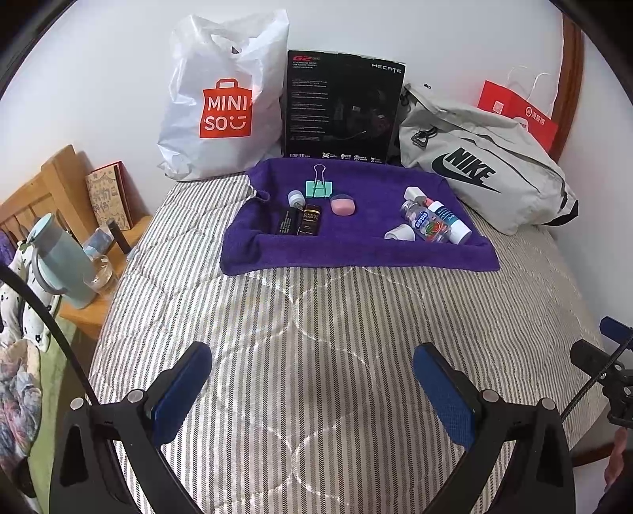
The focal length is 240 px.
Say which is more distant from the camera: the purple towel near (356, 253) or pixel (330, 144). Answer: pixel (330, 144)
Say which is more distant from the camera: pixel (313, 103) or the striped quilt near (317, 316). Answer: pixel (313, 103)
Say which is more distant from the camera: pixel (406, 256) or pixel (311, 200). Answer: pixel (311, 200)
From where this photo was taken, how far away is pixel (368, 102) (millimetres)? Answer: 353mm
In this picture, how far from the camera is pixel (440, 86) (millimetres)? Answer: 353mm
